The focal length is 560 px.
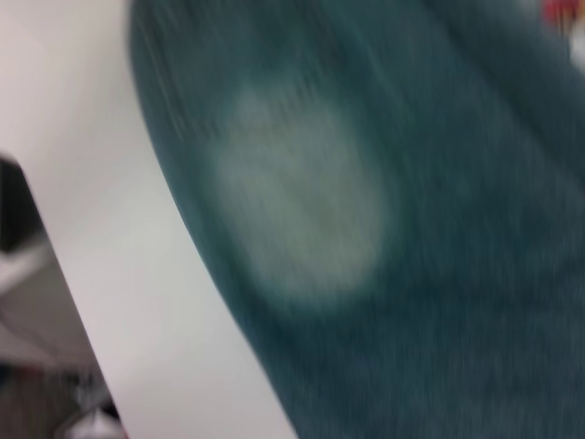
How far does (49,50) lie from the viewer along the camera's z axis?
0.504 m

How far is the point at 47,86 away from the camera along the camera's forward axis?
0.482 metres

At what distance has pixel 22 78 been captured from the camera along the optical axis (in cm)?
50.1

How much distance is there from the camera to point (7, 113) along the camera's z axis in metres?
0.487

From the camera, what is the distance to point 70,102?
46.0 cm

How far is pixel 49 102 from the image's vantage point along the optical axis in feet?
1.544

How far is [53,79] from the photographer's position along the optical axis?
48.4 centimetres

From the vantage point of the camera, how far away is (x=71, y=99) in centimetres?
46.2

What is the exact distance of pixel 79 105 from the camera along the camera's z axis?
17.91 inches
